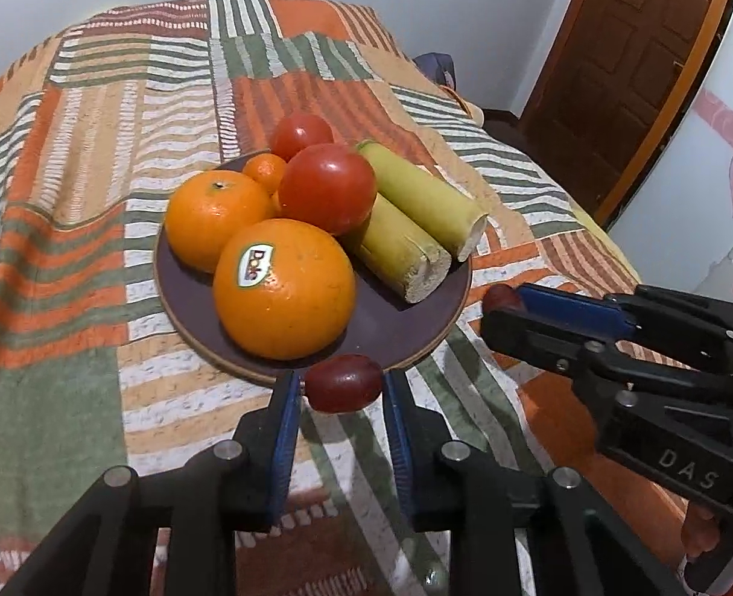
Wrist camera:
If you measured from the camera, would the spot at pixel (119, 69) or the spot at pixel (328, 572) be closer? Answer: spot at pixel (328, 572)
If you measured from the camera, would the spot at pixel (328, 138) or the spot at pixel (609, 329) be closer? Answer: spot at pixel (609, 329)
Work out how far the spot at pixel (609, 329) is from the spot at pixel (328, 572). Report lengths in inches. Just the number. Answer: 6.0
How far is the spot at pixel (314, 292) from where the picture was taken in inches? Just the number. Answer: 6.0
how far away is the spot at pixel (420, 590) from the camera in this shot
Report lengths in inches. Just the number. Answer: 4.6
